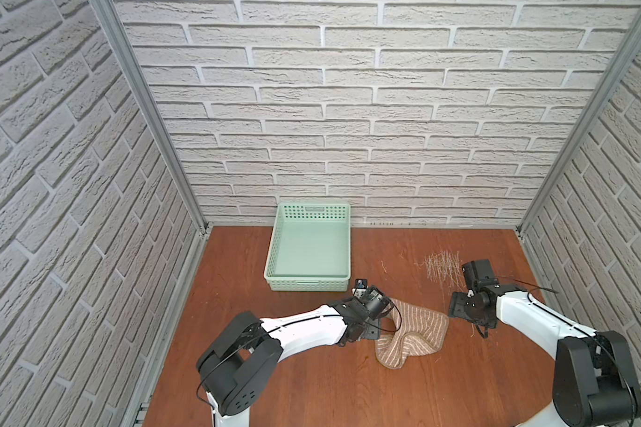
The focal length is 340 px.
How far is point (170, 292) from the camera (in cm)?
107.3
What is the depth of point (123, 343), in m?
0.844
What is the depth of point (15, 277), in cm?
55.7
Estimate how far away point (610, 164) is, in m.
0.868
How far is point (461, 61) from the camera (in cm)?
84.2
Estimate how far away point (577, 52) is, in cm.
82.1
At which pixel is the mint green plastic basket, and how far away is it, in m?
(311, 247), 1.174 m
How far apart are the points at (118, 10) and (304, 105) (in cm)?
45.2
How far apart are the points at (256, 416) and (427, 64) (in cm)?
96.9
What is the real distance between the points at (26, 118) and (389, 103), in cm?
76.9
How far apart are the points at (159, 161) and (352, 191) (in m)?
0.598
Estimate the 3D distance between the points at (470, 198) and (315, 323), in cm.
83.5
